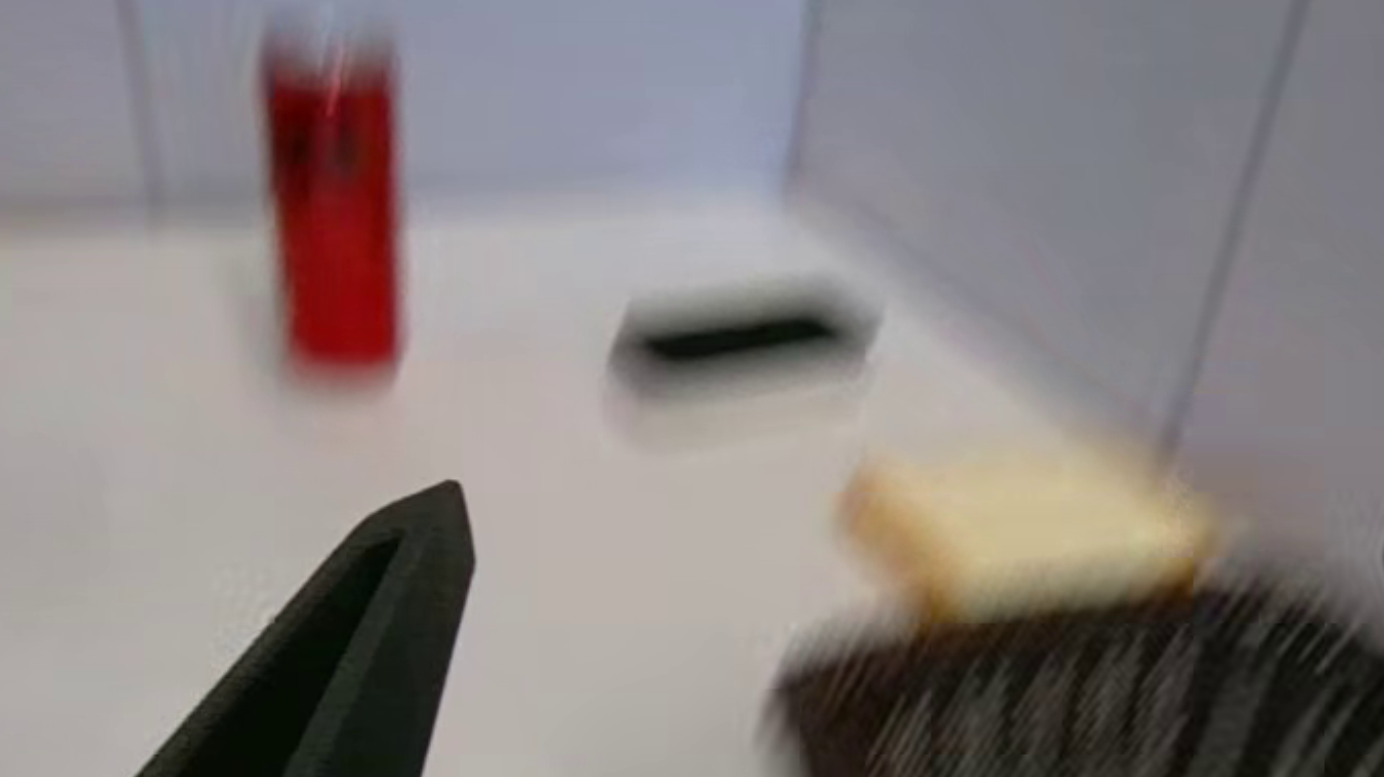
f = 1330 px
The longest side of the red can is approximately 15 centimetres.
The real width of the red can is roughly 6 centimetres.
